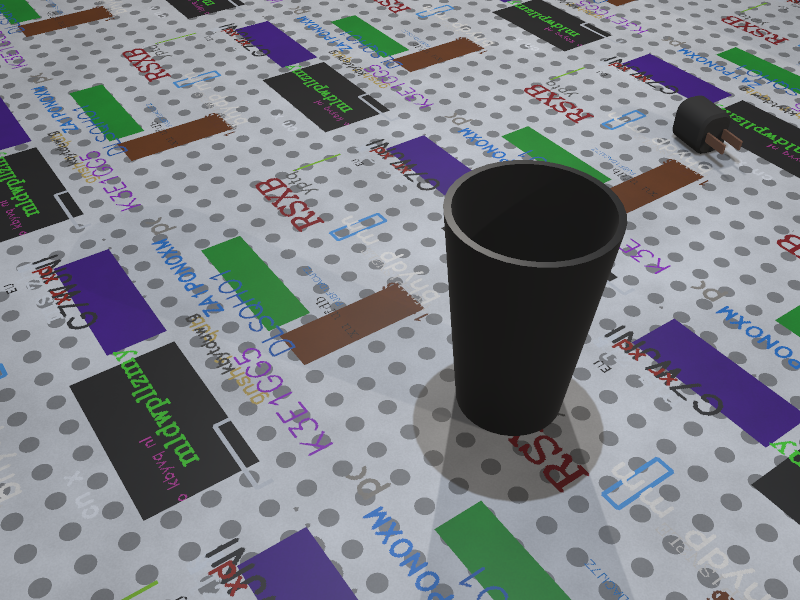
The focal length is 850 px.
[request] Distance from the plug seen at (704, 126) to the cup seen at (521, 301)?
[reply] 28.5 cm
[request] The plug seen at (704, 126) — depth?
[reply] 52.9 cm
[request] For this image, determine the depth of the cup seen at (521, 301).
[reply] 30.9 cm
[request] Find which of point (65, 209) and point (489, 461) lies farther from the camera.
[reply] point (65, 209)
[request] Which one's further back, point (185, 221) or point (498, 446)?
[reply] point (185, 221)
